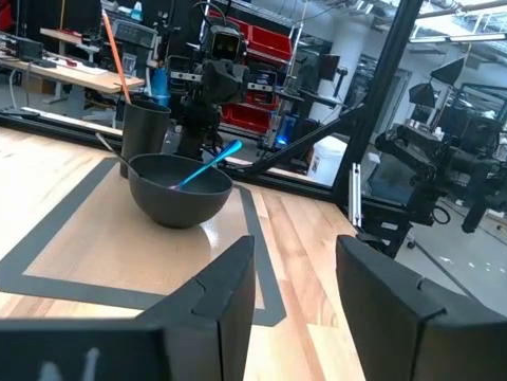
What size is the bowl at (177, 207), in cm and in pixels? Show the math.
Real span ≈ 12.6 cm
Edges: (130, 184), (226, 200)
Span in the image = √((226 - 130)² + (200 - 184)²) = 97 px
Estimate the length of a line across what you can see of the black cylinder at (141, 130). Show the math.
Real span ≈ 7.0 cm
Edges: (123, 129), (165, 132)
Span in the image = √((165 - 123)² + (132 - 129)²) = 42 px
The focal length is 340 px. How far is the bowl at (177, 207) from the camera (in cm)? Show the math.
Depth = focal length · real span / span in the image = 340 · 12.6 / 97 = 44.2 cm
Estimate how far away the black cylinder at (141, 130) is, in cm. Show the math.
Depth = focal length · real span / span in the image = 340 · 7.0 / 42 = 56.7 cm
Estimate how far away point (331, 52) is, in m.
4.535
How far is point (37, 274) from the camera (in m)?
0.331
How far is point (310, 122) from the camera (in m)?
4.244
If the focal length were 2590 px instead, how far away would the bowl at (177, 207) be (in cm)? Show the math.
Depth = focal length · real span / span in the image = 2590 · 12.6 / 97 = 336.4 cm
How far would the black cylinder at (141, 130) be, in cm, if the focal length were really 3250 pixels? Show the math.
Depth = focal length · real span / span in the image = 3250 · 7.0 / 42 = 541.7 cm
